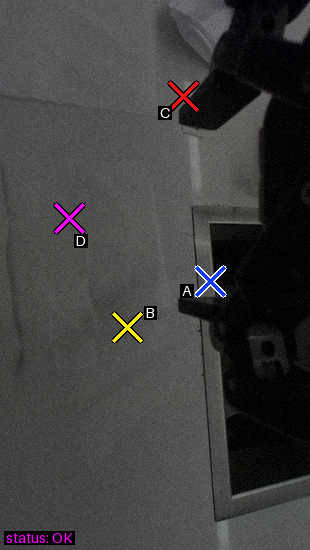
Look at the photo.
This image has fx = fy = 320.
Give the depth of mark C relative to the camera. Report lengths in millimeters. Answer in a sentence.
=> It's about 315 millimeters away.
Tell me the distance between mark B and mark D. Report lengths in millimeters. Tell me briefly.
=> Just about 106 millimeters.
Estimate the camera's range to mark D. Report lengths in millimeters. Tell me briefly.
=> Estimated at 271 millimeters.
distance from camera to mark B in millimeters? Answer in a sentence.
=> That's 277 millimeters.
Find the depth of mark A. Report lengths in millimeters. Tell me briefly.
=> 306 millimeters from the camera.
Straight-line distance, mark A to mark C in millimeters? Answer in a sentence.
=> It's about 186 millimeters.
